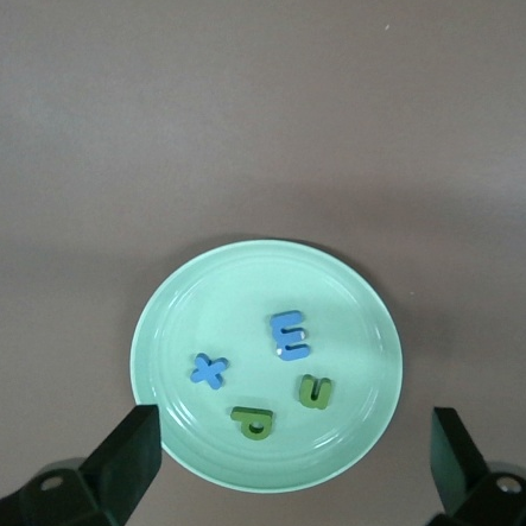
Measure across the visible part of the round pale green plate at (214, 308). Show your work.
Actual size ≈ 19.9 cm
Edges: (202, 255), (333, 476)
Apparent size = sqrt((333 - 202)^2 + (476 - 255)^2) = 257 px
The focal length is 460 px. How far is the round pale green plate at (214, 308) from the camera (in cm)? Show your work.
Distance from the camera = focal length * actual size / apparent size = 460 * 19.9 / 257 = 35.6 cm
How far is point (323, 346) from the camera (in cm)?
36.0
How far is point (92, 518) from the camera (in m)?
0.086
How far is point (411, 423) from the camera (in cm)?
38.2
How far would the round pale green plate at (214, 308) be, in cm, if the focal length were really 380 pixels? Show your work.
Distance from the camera = focal length * actual size / apparent size = 380 * 19.9 / 257 = 29.4 cm
